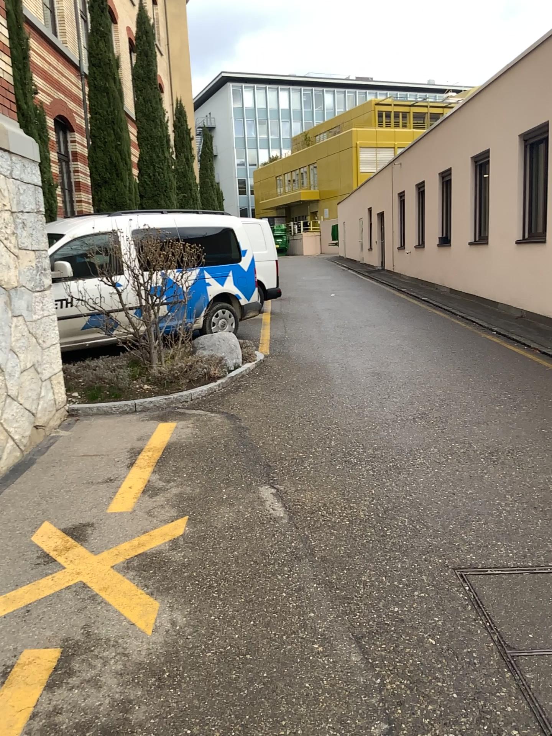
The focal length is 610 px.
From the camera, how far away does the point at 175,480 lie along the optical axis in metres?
3.90

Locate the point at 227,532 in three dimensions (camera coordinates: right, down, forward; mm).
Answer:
(-251, 907, 3225)

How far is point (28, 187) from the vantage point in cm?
460

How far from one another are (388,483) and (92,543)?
1.77m

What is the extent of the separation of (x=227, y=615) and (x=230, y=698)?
0.45 meters

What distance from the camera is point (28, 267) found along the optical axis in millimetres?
4602

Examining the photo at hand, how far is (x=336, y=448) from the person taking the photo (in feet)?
14.3

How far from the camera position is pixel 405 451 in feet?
14.1

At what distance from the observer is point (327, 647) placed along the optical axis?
230 cm

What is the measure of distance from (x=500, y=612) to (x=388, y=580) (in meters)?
0.48

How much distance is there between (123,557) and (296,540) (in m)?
0.86

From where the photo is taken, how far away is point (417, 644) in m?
2.31

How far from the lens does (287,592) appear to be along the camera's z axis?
2664mm

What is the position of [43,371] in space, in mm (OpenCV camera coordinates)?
(-1810, 86, 4777)

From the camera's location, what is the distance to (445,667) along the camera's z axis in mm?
2188

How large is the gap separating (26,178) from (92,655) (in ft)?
11.7

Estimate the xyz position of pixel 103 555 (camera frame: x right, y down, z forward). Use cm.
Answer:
(-79, 90, 282)

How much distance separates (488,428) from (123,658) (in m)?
3.44
